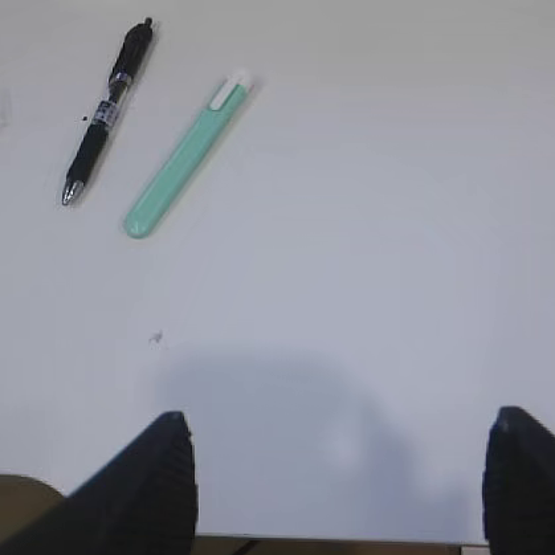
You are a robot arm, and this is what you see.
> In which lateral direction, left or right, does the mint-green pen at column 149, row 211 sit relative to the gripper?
left
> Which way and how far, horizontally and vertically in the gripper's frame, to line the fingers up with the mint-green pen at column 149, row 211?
left 0.100 m, down 0.037 m
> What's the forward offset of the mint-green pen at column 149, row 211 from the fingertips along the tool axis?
0.258 m
